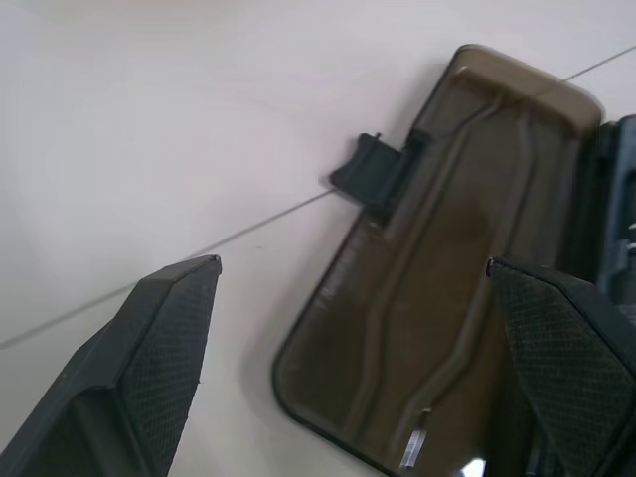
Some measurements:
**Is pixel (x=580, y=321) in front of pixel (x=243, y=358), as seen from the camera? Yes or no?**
yes

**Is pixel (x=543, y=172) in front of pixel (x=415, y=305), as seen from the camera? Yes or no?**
no

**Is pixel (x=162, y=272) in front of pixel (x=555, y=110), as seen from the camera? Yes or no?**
yes

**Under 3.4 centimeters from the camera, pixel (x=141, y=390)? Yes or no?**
no

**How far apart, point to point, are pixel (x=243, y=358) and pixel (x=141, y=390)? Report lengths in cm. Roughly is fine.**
8 centimeters

